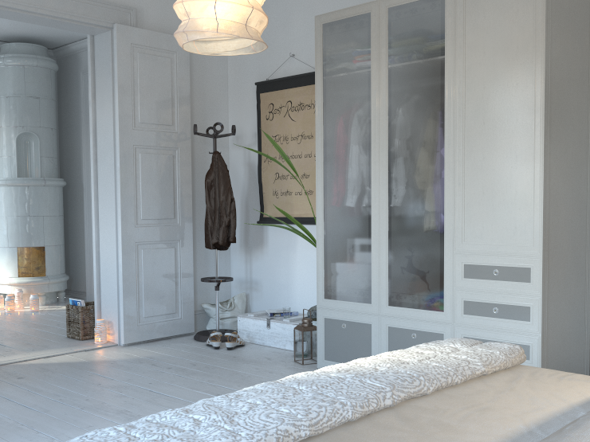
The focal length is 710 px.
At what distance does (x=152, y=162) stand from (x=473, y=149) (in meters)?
2.61

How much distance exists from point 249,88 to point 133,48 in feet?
3.38

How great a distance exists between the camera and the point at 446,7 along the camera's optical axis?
3726 millimetres

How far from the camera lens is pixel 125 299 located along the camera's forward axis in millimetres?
5156

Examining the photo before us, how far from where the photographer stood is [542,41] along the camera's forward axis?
11.1 ft

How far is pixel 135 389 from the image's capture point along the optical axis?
12.9 feet

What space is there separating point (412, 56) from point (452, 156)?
3.29 metres

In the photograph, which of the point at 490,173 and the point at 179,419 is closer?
the point at 179,419

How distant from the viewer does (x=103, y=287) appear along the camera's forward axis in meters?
5.34

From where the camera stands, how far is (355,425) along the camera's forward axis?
1.49 metres

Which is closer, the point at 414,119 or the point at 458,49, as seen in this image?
the point at 458,49

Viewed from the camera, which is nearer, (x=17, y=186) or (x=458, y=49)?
(x=458, y=49)

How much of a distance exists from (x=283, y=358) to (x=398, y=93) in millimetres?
3458

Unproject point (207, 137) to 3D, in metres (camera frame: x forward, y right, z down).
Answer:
(5.83, -0.72, -0.69)

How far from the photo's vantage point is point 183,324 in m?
5.55

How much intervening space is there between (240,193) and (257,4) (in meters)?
3.52

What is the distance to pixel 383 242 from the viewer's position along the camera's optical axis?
403cm

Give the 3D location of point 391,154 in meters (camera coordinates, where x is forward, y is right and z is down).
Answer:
(6.60, 0.89, -0.62)

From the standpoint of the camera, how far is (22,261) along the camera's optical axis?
7.24 meters

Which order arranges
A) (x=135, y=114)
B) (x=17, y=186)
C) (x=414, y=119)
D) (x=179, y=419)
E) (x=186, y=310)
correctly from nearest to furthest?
1. (x=179, y=419)
2. (x=135, y=114)
3. (x=186, y=310)
4. (x=414, y=119)
5. (x=17, y=186)

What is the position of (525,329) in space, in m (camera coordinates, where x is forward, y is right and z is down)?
(3.46, 1.13, 0.53)

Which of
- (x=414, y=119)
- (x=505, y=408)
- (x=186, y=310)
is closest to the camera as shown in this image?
(x=505, y=408)

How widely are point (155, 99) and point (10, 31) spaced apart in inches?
108
